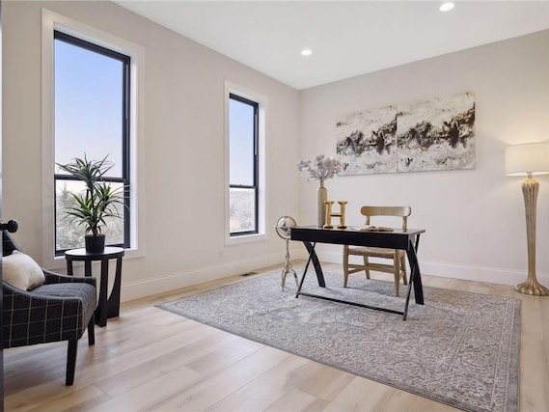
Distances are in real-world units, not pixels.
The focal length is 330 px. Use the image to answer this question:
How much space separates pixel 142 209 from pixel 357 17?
114 inches

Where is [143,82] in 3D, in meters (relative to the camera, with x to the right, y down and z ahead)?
(-1.31, -1.23, 3.34)

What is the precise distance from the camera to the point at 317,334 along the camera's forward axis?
93.6 inches

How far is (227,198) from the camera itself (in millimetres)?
4256

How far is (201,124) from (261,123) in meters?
1.24

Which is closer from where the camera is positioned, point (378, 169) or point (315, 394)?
point (315, 394)

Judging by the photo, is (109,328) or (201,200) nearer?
(109,328)

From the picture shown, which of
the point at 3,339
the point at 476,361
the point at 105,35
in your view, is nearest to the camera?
the point at 3,339

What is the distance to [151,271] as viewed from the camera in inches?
135

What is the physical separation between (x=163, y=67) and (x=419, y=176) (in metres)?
3.38

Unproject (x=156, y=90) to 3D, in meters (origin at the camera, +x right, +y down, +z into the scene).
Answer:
(-1.22, -1.20, 3.47)

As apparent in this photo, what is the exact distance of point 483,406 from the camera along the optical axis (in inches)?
59.9

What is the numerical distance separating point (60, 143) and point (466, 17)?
13.2 feet

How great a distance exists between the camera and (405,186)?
4494 mm

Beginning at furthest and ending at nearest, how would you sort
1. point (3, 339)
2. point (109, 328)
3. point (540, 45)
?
point (540, 45), point (109, 328), point (3, 339)

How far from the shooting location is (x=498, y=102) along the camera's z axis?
387 cm

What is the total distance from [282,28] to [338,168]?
1.67 meters

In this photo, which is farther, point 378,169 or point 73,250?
point 378,169

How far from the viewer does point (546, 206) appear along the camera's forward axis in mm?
3564

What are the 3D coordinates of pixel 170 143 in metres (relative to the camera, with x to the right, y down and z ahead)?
(-1.12, -0.68, 3.60)

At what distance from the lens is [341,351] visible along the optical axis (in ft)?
6.90

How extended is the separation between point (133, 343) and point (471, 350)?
2188 mm

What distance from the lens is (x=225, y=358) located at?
80.2 inches
